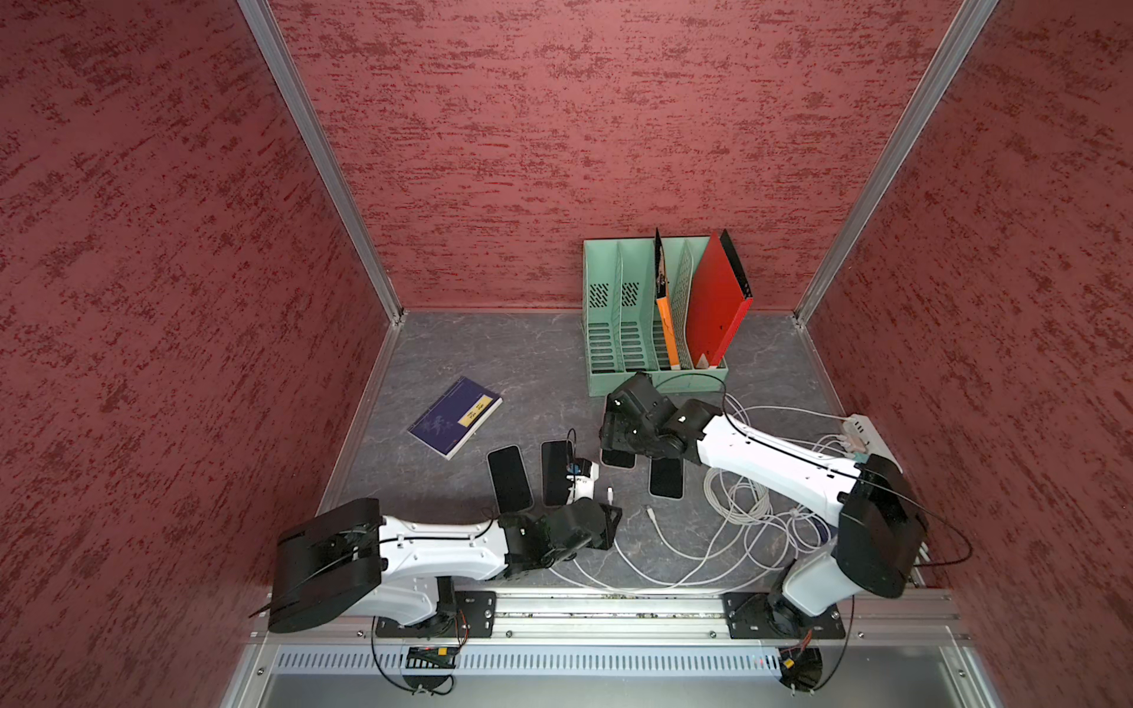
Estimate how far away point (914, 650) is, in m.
0.782
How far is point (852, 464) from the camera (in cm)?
47.3
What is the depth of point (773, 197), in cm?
99.5
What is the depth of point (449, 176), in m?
0.950
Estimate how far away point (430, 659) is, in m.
0.733
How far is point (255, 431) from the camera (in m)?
0.737
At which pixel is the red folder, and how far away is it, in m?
(713, 299), 0.999 m
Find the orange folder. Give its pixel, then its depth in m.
(660, 269), 0.901 m
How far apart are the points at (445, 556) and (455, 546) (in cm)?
1.9
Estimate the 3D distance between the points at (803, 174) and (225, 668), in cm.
141.6
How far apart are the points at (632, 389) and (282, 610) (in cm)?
47.4
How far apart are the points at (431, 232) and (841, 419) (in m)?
1.103
